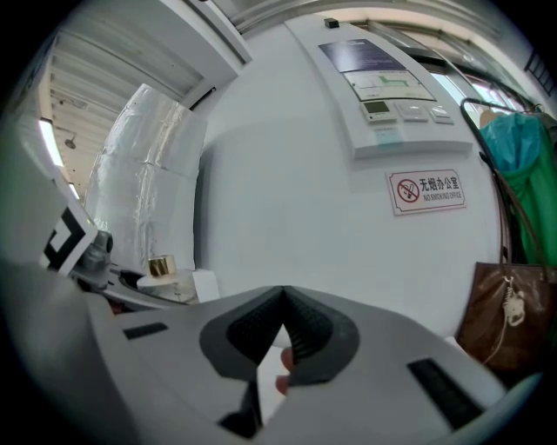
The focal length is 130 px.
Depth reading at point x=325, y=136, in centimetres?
36.5 cm

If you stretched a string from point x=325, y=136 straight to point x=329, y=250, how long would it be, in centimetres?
35.1 cm

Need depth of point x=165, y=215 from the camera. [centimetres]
33.5 cm

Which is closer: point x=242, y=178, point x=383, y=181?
Point x=383, y=181

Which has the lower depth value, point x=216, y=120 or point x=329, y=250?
Point x=329, y=250

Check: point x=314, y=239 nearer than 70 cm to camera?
Yes

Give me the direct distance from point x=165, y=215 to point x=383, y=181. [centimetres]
64.2 cm

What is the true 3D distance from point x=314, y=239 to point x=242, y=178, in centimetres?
33.9 cm

